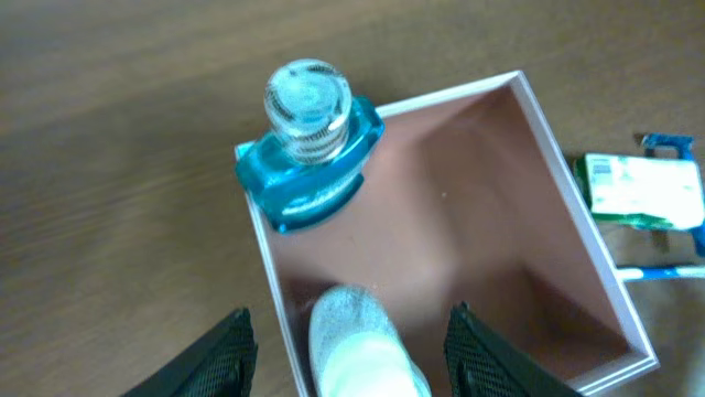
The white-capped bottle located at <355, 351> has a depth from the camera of 16 cm.
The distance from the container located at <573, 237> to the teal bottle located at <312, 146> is 19 cm.
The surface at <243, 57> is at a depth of 33 cm.
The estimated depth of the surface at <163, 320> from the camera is 27 cm.
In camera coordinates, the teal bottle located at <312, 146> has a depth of 14 cm.
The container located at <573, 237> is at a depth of 23 cm.
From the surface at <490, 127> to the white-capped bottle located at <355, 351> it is 21 cm.
